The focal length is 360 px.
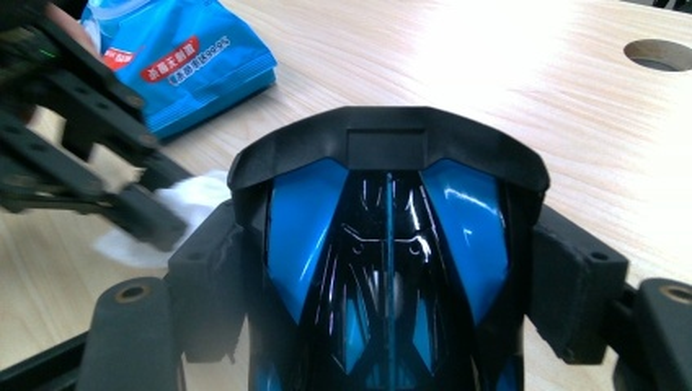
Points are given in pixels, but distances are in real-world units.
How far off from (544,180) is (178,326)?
77 millimetres

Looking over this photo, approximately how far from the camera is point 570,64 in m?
0.282

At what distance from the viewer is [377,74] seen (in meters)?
0.298

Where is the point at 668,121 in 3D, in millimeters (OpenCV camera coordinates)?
(211, -48, 230)

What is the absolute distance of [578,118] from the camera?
24.0 centimetres

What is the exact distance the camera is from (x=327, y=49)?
33.3 cm

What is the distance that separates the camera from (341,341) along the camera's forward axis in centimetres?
7.5

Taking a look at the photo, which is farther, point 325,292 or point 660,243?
point 660,243

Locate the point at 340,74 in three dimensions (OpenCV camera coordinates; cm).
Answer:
(-0.4, -10.4, 30.4)

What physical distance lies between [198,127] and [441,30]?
23.9cm

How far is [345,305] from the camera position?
0.075 meters

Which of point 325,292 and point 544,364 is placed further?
point 544,364

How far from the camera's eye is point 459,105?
0.261 meters

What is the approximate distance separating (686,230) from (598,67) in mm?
154

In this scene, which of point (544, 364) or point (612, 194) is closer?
point (544, 364)

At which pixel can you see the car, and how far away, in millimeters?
(384, 245), 75 millimeters

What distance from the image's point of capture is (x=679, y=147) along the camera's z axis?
215mm

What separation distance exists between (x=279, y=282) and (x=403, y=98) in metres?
0.226
